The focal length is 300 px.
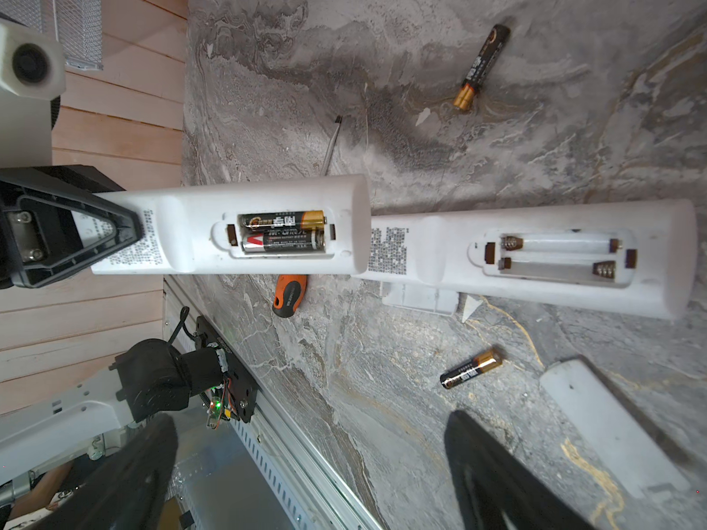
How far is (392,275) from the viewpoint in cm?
23.0

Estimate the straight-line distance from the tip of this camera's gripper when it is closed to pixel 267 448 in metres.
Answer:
0.378

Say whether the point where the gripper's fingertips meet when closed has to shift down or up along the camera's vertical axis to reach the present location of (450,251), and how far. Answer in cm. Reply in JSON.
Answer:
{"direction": "up", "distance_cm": 5.7}

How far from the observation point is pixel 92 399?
31.5cm

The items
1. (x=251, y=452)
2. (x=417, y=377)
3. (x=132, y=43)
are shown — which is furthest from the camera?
(x=132, y=43)

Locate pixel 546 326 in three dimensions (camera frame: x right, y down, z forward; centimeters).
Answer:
(11.0, 3.3, 19.3)

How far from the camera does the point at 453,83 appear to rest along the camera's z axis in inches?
8.25

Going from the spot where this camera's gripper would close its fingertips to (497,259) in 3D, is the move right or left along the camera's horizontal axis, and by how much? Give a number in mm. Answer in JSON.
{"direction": "right", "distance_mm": 96}

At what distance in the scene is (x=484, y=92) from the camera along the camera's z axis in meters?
0.200

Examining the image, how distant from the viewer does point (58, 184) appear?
14.3 centimetres

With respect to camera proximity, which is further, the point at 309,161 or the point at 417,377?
the point at 309,161

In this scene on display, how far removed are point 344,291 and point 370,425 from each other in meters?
0.119

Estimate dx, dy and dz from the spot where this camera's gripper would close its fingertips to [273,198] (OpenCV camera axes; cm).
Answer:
(-2.5, -8.1, 5.0)

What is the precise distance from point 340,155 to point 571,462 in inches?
10.12

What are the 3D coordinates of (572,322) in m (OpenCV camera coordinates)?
(0.118, 0.029, 0.185)

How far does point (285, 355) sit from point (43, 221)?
0.875ft

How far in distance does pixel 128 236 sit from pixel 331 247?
118 millimetres

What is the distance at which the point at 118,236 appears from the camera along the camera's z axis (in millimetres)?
153

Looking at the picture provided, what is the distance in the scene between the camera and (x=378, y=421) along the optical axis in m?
0.277

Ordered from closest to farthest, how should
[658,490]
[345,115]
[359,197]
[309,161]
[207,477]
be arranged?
[359,197]
[658,490]
[345,115]
[309,161]
[207,477]

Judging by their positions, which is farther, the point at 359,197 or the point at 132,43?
the point at 132,43

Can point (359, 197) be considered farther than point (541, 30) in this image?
No

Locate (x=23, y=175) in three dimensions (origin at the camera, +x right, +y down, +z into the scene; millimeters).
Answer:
(-181, -46, 136)

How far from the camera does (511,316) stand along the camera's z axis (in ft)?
0.666

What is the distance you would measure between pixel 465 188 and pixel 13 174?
0.268 meters

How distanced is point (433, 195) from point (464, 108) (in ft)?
0.177

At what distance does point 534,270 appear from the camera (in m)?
0.178
